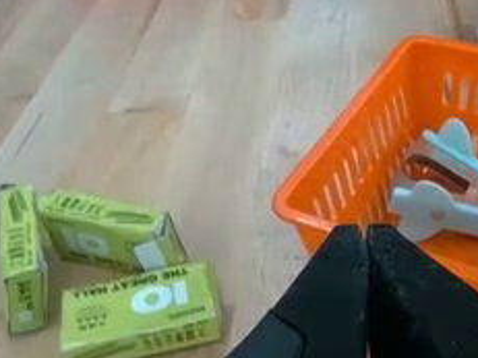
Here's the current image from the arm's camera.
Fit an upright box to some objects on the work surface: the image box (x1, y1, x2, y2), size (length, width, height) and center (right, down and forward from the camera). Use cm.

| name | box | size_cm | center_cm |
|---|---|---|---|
| small green box | [39, 190, 186, 273] | [5.6, 1.3, 2.9] | [-4.6, 2.5, 26.3] |

